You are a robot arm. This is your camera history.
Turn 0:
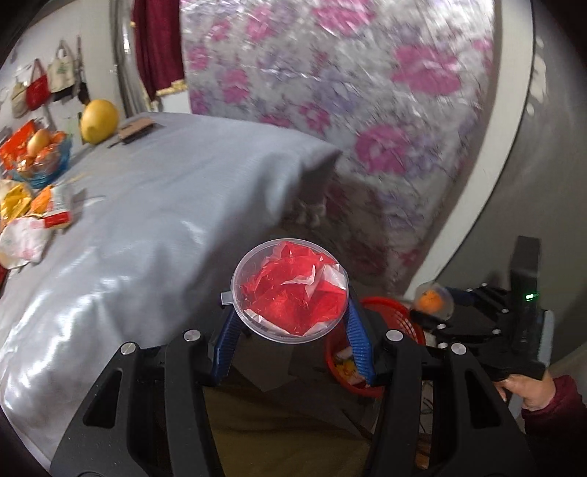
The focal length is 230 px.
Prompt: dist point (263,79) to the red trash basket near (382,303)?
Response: As the crow flies, point (263,79) to the red trash basket near (382,303) is 55.0 cm.

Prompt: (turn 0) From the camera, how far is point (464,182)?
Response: The camera is separated from point (464,182) by 34.7 cm.

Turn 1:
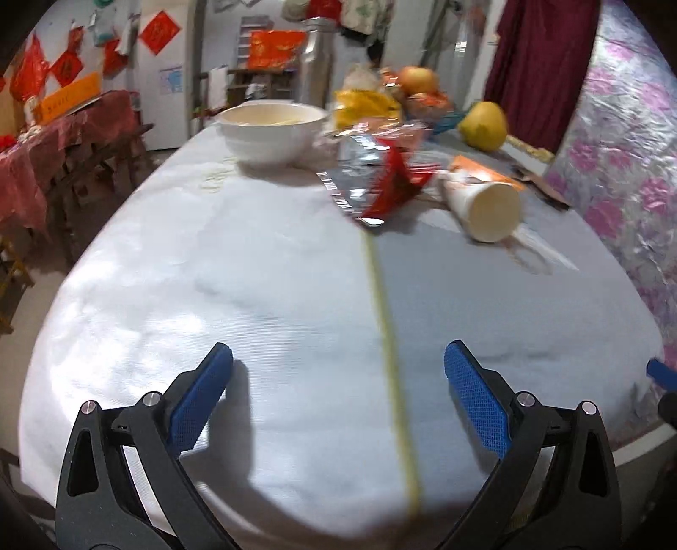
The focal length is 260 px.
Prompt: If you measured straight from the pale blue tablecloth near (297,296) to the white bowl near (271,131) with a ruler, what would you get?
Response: The vector from the pale blue tablecloth near (297,296) to the white bowl near (271,131) has a length of 15.5 cm.

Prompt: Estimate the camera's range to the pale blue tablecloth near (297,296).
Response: Seen from the camera, the pale blue tablecloth near (297,296) lies at a depth of 14.9 cm.

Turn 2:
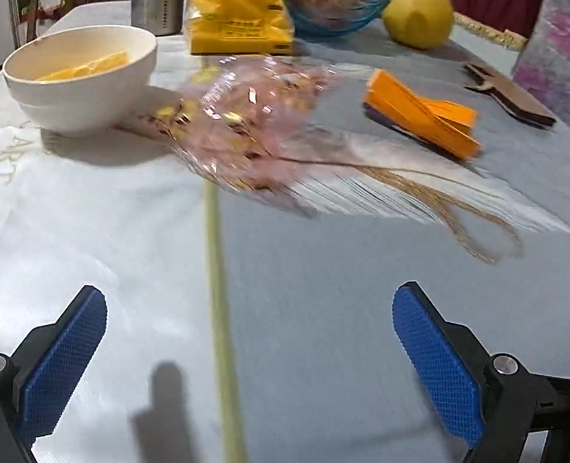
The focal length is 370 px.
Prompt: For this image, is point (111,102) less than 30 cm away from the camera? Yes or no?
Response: yes

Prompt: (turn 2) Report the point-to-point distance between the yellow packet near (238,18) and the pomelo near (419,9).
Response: The estimated distance from the pomelo near (419,9) to the yellow packet near (238,18) is 30.2 cm.

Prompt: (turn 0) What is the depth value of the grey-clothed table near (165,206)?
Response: The image puts the grey-clothed table near (165,206) at a depth of 18.4 cm.

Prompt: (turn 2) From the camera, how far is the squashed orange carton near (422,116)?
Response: The squashed orange carton near (422,116) has a depth from the camera of 26.8 cm.

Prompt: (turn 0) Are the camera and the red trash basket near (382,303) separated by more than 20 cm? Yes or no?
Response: yes

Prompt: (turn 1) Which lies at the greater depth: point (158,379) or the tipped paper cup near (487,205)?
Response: Out of point (158,379) and the tipped paper cup near (487,205), the one further from the camera is the tipped paper cup near (487,205).

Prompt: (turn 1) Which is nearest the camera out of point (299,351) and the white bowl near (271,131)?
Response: Between the white bowl near (271,131) and point (299,351), the nearer to the camera turns out to be point (299,351).

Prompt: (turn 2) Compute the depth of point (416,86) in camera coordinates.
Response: Point (416,86) sits 39.0 cm from the camera.

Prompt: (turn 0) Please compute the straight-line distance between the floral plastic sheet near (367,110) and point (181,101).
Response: In the real scene, the floral plastic sheet near (367,110) and point (181,101) are separated by 81.7 cm, point to point.

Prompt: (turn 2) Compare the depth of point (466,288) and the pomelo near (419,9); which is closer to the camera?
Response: Of point (466,288) and the pomelo near (419,9), the shallower in depth is point (466,288).

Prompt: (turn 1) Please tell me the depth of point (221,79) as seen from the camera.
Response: Point (221,79) lies at roughly 141.2 cm from the camera.

